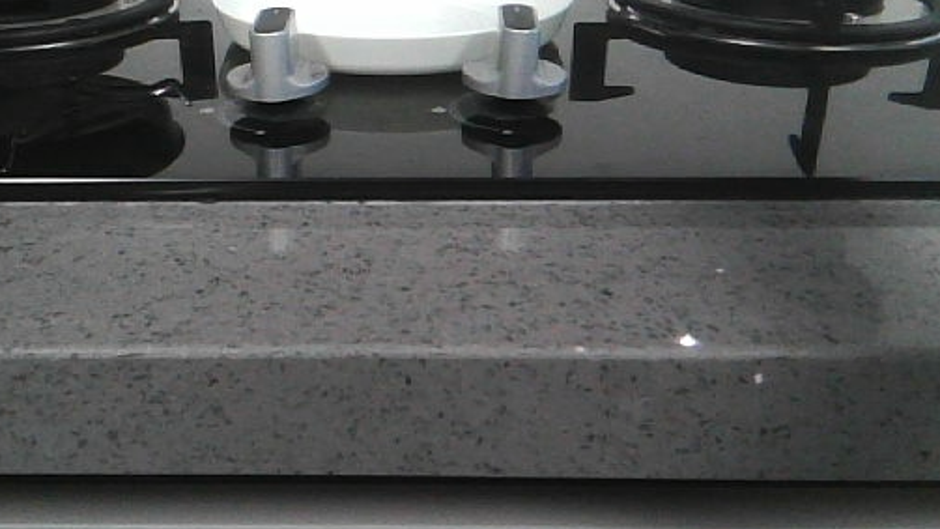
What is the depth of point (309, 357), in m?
0.234
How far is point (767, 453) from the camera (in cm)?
24.1
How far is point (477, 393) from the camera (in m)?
0.236
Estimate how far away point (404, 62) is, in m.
0.397
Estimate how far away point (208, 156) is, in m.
0.866
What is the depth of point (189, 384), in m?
0.237
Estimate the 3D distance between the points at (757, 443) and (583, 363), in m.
0.054
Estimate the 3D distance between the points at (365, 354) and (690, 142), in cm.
68.6
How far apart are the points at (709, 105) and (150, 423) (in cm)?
70.8
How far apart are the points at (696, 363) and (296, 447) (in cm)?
10.5
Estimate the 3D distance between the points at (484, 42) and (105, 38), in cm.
20.2
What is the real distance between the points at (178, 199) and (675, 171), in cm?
64.5
